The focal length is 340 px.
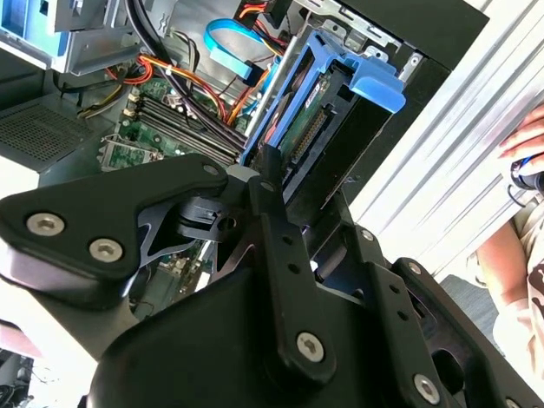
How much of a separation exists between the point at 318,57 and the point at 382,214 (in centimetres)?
38.2

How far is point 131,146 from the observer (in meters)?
0.432

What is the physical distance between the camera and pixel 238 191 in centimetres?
11.8

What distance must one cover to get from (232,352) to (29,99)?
18.74 inches

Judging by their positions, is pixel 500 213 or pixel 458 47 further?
pixel 500 213

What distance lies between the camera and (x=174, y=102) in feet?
1.309

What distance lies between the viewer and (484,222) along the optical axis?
1.563ft

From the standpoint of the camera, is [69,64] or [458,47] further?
[69,64]

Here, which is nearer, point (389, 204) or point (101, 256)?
point (101, 256)

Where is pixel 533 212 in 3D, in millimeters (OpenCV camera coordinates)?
(506, 16, 662)

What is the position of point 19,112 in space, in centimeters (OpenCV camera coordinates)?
(-27.7, -10.0, 37.0)

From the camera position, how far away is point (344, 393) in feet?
0.218

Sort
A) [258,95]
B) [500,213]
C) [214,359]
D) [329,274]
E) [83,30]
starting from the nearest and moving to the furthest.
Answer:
1. [214,359]
2. [329,274]
3. [83,30]
4. [258,95]
5. [500,213]

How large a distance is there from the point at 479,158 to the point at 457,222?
0.097 m

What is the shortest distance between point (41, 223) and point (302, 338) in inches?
2.19

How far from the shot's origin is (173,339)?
6.1cm

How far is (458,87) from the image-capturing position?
39.2 cm

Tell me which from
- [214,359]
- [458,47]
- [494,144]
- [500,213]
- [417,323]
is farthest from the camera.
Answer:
[500,213]

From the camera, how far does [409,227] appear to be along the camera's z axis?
0.492 meters

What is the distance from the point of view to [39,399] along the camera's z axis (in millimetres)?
2173

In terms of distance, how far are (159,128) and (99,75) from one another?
3.63 inches

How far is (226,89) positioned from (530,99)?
1.165ft

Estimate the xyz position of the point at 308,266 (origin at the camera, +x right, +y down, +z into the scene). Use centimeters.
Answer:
(0.9, 1.6, 8.6)
